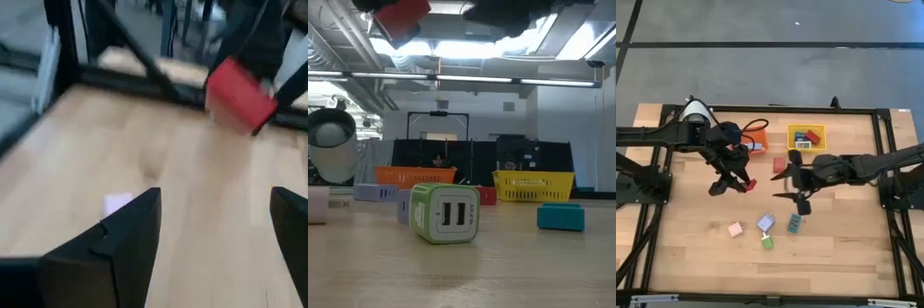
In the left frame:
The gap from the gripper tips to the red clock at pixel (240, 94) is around 0.059 meters.
